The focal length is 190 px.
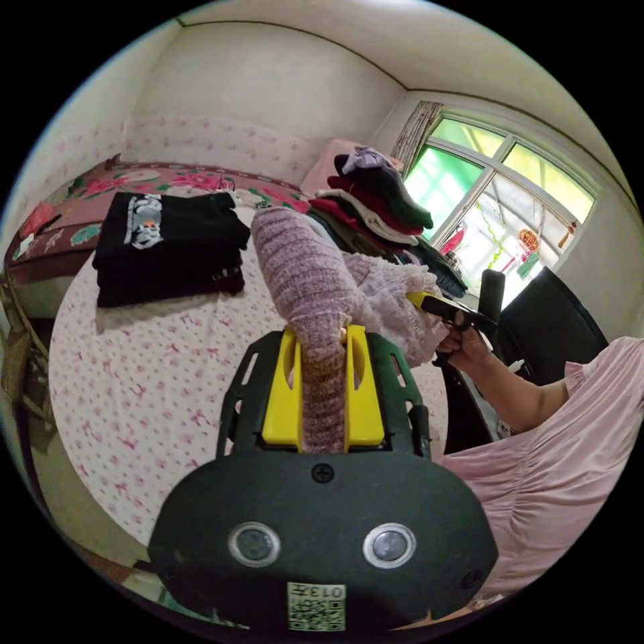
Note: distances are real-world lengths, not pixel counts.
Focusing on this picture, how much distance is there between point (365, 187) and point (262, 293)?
43.0cm

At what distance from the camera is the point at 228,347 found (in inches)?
12.51

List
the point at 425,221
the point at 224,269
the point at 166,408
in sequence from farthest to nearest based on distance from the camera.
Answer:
the point at 425,221 → the point at 224,269 → the point at 166,408

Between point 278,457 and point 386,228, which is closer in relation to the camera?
point 278,457

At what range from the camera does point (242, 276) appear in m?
0.443

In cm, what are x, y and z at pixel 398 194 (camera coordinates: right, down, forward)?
(21.7, -39.5, 45.5)

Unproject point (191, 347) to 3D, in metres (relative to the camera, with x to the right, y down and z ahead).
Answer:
(-0.235, 0.033, 0.281)

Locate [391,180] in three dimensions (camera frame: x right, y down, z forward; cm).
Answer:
(18.8, -41.9, 42.3)

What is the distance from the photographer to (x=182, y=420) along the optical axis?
0.208 meters

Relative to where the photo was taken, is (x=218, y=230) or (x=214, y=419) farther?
(x=218, y=230)

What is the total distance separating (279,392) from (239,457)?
3.3 cm

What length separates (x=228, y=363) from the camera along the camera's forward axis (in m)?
0.301

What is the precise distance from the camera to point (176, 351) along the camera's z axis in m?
0.261

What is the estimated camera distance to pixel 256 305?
409 millimetres

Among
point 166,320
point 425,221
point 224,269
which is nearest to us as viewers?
point 166,320

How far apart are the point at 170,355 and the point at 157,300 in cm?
13.1

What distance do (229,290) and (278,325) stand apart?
144 millimetres

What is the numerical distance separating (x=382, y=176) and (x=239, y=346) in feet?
1.856

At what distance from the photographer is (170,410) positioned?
207mm

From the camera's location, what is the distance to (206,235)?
314 mm

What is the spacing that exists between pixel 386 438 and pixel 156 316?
0.408 meters

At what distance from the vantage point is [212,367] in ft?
0.928

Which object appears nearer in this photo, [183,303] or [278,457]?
[278,457]
